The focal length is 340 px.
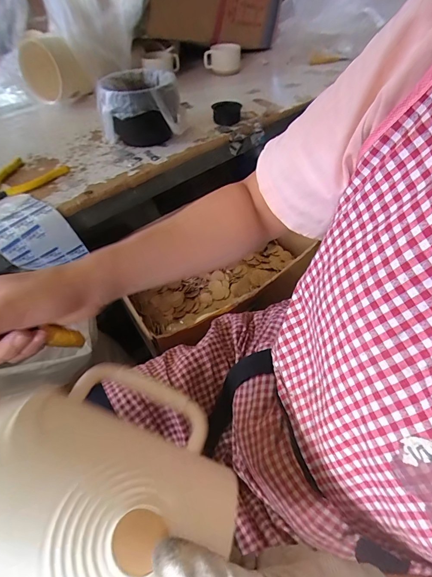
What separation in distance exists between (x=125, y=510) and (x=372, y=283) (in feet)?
0.669

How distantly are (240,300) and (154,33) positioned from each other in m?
0.797

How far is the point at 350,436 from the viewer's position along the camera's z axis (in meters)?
0.235

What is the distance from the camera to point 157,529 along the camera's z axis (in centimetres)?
20.2

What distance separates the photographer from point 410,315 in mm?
197

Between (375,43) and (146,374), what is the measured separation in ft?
1.355

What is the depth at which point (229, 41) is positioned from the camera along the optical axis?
106.8 centimetres

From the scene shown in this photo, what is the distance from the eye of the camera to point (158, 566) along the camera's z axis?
0.185m

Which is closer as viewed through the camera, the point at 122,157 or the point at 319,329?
the point at 319,329

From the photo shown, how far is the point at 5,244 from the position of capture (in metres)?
0.506

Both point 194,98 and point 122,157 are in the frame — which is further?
point 194,98

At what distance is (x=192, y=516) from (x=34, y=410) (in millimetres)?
124

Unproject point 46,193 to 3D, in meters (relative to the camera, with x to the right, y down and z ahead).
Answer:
(-0.296, -0.165, 0.584)

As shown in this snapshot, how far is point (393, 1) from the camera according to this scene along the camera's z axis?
3.018 ft

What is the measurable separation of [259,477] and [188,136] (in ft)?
2.115

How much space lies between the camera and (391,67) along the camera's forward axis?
21.9 centimetres

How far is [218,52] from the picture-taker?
3.436ft

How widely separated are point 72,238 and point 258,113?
0.547 meters

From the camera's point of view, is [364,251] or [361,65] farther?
[361,65]

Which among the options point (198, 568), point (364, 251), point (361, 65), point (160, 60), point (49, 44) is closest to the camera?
point (198, 568)

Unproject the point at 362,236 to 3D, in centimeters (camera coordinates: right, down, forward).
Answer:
(9.9, -3.5, 22.8)

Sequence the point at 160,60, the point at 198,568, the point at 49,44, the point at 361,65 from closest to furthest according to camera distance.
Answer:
the point at 198,568, the point at 361,65, the point at 49,44, the point at 160,60

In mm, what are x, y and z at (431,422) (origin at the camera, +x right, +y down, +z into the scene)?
(120, 74, 189)
